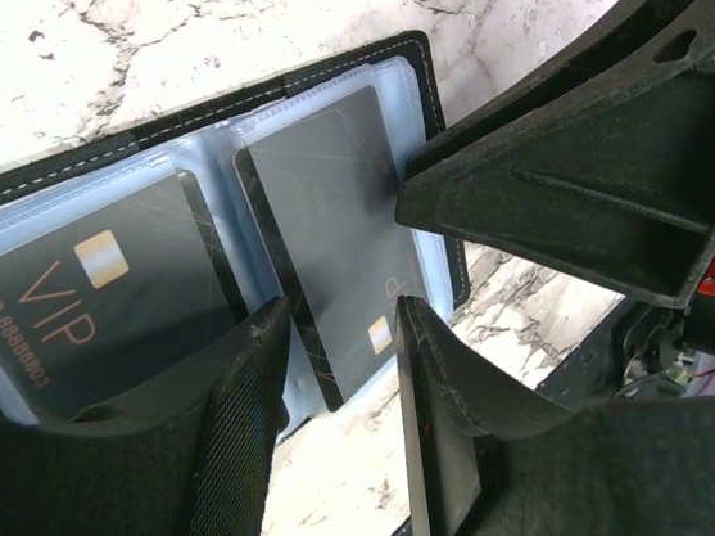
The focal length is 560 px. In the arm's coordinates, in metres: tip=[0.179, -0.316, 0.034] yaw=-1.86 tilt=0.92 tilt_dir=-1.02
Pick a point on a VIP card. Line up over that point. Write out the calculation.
VIP card: at (77, 296)
Going straight down, the gripper lands at: (311, 294)
Offset right in the image ~ -0.059 m
Offset up in the image ~ 0.014 m
Image right, in the arm's axes = (cos(yaw), sin(yaw)) = (cos(-1.86), sin(-1.86)) = (-0.285, -0.958)
Image up, in the arm's axes = (-sin(yaw), cos(yaw)) = (0.958, -0.285)
Move = offset right * image right + offset up * image up = -0.059 * (-0.285, -0.958) + 0.014 * (0.958, -0.285) = (0.030, 0.053) m
Target = tip + move = (0.179, -0.316) + (0.030, 0.053) = (0.209, -0.263) m
Distance to move = sqrt(0.030**2 + 0.053**2) = 0.061 m
Lined up already (within 0.02 m)? 0.061 >= 0.02, so no
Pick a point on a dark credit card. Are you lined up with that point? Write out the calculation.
Dark credit card: at (327, 206)
Going straight down, the gripper lands at: (311, 294)
Offset right in the image ~ 0.007 m
Offset up in the image ~ 0.025 m
Image right, in the arm's axes = (cos(yaw), sin(yaw)) = (cos(-1.86), sin(-1.86)) = (-0.285, -0.958)
Image up, in the arm's axes = (-sin(yaw), cos(yaw)) = (0.958, -0.285)
Move = offset right * image right + offset up * image up = 0.007 * (-0.285, -0.958) + 0.025 * (0.958, -0.285) = (0.022, -0.014) m
Target = tip + move = (0.179, -0.316) + (0.022, -0.014) = (0.201, -0.330) m
Distance to move = sqrt(0.022**2 + (-0.014)**2) = 0.026 m
Lined up (within 0.02 m)? 0.026 >= 0.02, so no
